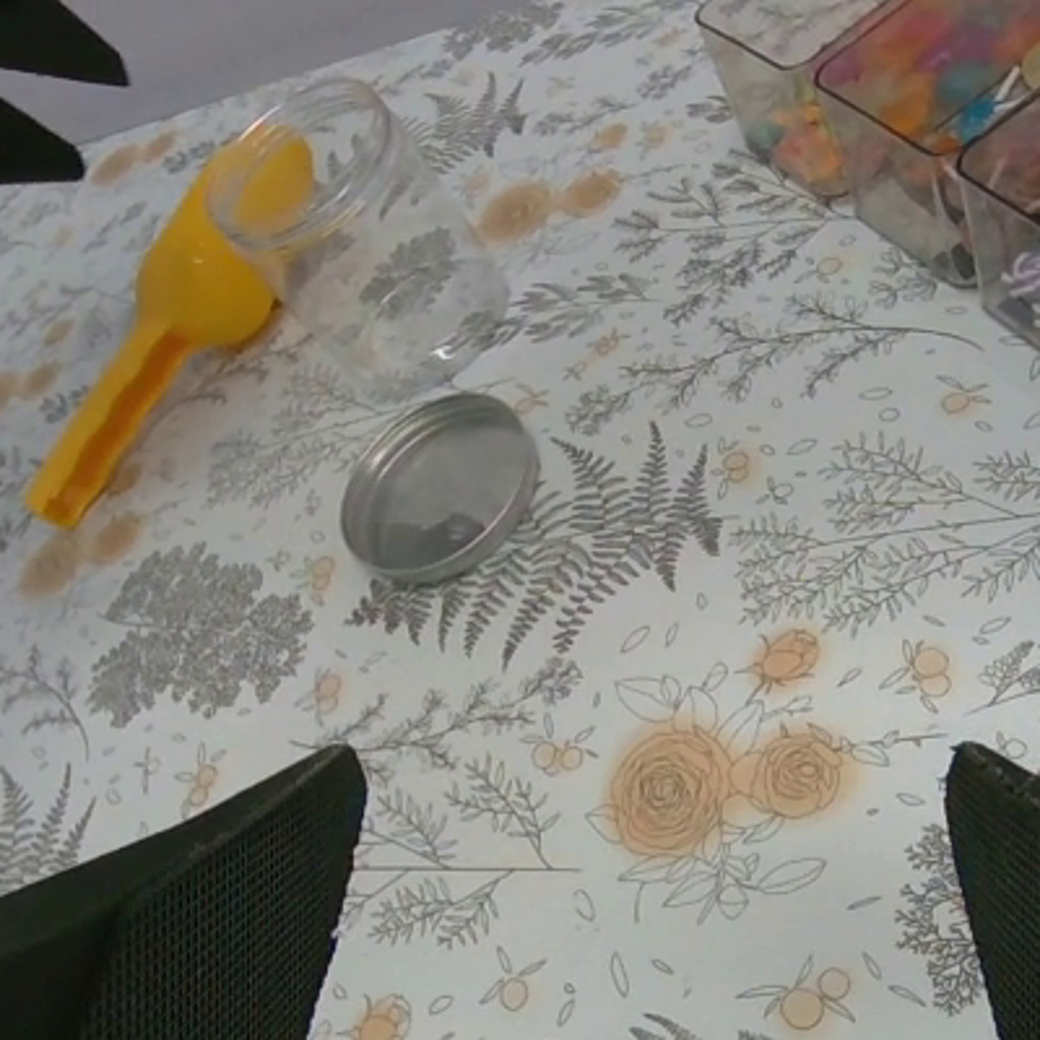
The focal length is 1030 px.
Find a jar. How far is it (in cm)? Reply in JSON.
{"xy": [375, 258], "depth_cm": 41.5}
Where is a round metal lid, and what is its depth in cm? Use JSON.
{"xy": [438, 492], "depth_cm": 41.9}
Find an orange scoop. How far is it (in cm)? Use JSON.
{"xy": [201, 297], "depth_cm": 49.1}
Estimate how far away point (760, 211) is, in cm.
42.6
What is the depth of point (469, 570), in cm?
39.6
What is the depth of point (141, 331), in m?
0.503
